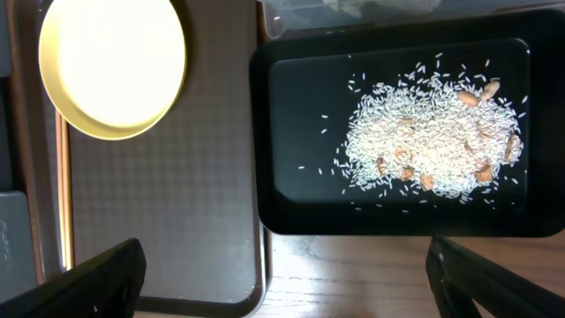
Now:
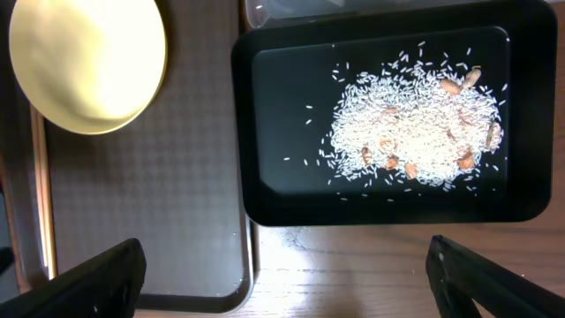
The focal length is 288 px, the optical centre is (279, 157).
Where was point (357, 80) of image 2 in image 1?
[373, 91]
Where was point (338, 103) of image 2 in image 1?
[354, 113]
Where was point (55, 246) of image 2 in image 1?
[73, 248]
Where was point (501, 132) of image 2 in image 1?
[521, 145]
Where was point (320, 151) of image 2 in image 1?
[335, 160]
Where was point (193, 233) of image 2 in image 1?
[207, 239]
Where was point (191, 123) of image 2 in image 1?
[208, 130]
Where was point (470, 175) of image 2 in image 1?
[487, 188]
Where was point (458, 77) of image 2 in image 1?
[476, 88]
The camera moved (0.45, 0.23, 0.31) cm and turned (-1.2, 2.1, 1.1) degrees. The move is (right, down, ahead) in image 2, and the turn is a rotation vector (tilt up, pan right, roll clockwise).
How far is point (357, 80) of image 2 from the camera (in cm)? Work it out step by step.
Same point in image 1: (373, 91)
Lens distortion: small
Corrected for the turn = (373, 91) rotated by (1.2, -2.1, -1.1) degrees = (361, 84)
Shift in x = 361 - 357 = 4 px, too small to triangulate
Depth ≈ 28.8 cm
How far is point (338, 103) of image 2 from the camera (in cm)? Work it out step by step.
Same point in image 1: (354, 113)
Lens distortion: small
Corrected for the turn = (354, 113) rotated by (1.2, -2.1, -1.1) degrees = (342, 106)
Shift in x = 342 - 338 = 4 px, too small to triangulate
Depth ≈ 29.3 cm
